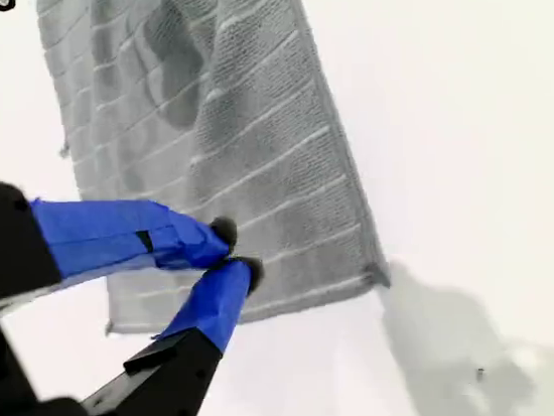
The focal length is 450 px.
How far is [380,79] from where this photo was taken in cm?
18.4

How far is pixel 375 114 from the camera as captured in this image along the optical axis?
0.185 m

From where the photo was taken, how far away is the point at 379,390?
194mm

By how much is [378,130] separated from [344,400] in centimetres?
11.9

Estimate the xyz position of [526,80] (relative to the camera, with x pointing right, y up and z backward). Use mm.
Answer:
(90, 46, -165)

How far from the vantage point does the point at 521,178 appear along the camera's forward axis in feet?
0.549

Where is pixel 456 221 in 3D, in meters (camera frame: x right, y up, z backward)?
(0.069, -0.005, -0.175)

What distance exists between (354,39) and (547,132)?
8.1 centimetres

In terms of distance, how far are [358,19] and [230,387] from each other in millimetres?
185

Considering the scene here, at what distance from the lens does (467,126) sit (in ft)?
0.569

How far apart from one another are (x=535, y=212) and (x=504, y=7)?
0.247 ft

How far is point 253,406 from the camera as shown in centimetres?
22.9

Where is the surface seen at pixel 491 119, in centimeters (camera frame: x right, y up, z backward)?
(8.0, 3.3, -17.1)

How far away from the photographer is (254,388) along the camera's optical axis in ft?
0.745

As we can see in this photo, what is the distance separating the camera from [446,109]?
0.176 meters

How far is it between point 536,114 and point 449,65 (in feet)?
0.117

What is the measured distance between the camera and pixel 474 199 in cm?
17.3
